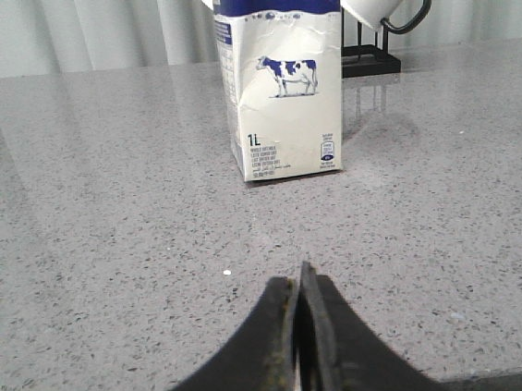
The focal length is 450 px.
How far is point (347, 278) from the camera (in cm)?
22.7
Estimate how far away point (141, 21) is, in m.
0.71
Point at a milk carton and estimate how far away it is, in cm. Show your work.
Pixel: (278, 45)
Endpoints: (224, 90), (340, 89)
Size in the image = sqrt((340 - 224)**2 + (90 - 89)**2) = 116 px
Actual size ~ 8.0 cm
Distance from the camera = focal length * actual size / size in the image = 450 * 8.0 / 116 = 31.0 cm
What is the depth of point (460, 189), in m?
0.30
